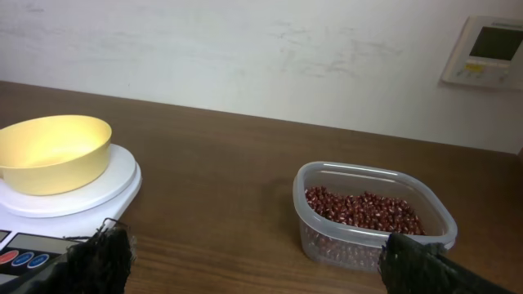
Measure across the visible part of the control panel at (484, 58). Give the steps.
Physical size ≈ 12.8 cm
Opposite edges: (482, 85), (489, 16)
Apparent size = √((489 − 482)² + (85 − 16)²) = 69 px
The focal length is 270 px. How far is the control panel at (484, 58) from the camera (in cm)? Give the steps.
Distance from the camera = focal length × physical size ÷ apparent size = 270 × 12.8 ÷ 69 = 50.1 cm
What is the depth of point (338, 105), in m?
0.59
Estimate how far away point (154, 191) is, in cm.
36.3
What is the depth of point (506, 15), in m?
0.47
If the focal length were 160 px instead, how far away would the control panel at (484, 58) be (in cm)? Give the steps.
Distance from the camera = focal length × physical size ÷ apparent size = 160 × 12.8 ÷ 69 = 29.7 cm
